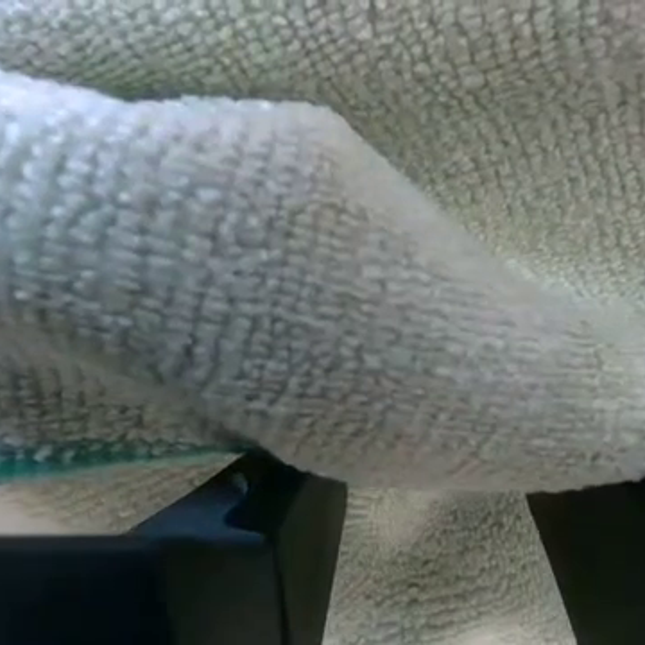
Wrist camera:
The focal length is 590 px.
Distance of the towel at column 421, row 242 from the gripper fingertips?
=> 0.050 m.
